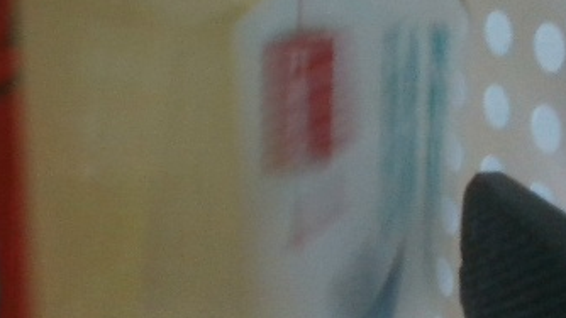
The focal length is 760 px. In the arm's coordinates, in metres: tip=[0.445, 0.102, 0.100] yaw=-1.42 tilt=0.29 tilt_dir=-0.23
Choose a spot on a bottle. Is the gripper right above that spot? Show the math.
Bottle: at (244, 21)
Going straight down, the gripper lands at: (197, 132)
Error right in the image ≈ 0.013 m
Error up in the image ≈ 0.027 m
Image right, in the arm's axes = (cos(yaw), sin(yaw)) = (cos(-1.42), sin(-1.42)) = (0.150, -0.989)
Image up, in the arm's axes = (-sin(yaw), cos(yaw)) = (0.989, 0.150)
Move = error right × image right + error up × image up = 0.013 × (0.150, -0.989) + 0.027 × (0.989, 0.150) = (0.029, -0.009) m
Goal = tip + move = (0.445, 0.102) + (0.029, -0.009) = (0.474, 0.093) m
Length of the move = √(0.029² + (-0.009)²) = 0.030 m
Lined up (within 0.02 m)? 0.030 ≥ 0.02, so no
